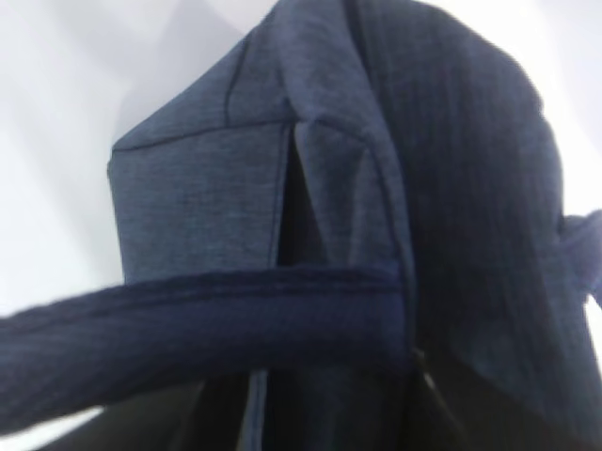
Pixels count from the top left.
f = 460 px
Q: Let me know the depth of the spot at pixel (123, 431).
A: 0.064m
Q: How much distance separates the camera from the spot at pixel (3, 32)?
A: 0.180m
Q: how far past the spot at pixel (6, 151) is the spot at pixel (600, 43), depth-wise
A: 0.095m
Q: For this image, determine the depth of the spot at pixel (410, 416).
A: 0.080m
Q: Please give distance of the spot at pixel (600, 43) from the spot at pixel (448, 422).
A: 0.296m
Q: The spot at pixel (448, 422): more than 0.05m from the lens or not? (Y/N)
A: Y
